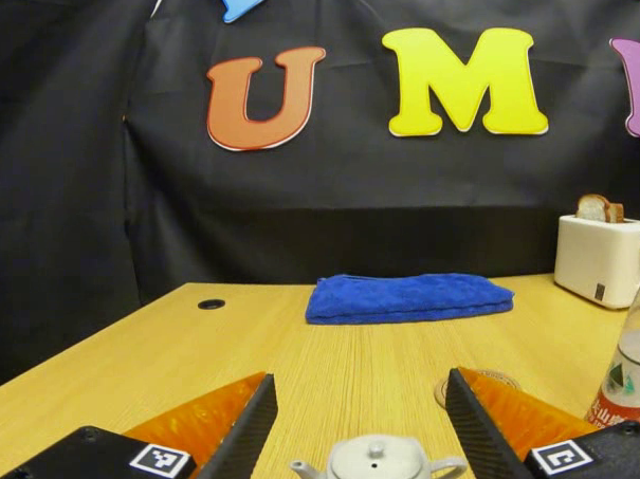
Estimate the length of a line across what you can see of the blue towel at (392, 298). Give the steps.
True size ≈ 32.9 cm
Endpoints: (310, 300), (512, 297)
Size in the image = √((512 − 310)² + (300 − 297)²) = 202 px
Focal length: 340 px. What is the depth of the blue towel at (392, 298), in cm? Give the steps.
Distance from the camera = focal length × true size / size in the image = 340 × 32.9 / 202 = 55.4 cm
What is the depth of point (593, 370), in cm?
29.5
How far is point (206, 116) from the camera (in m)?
0.705
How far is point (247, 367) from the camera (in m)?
0.356
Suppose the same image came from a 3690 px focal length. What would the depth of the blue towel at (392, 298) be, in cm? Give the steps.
Distance from the camera = focal length × true size / size in the image = 3690 × 32.9 / 202 = 601.0 cm
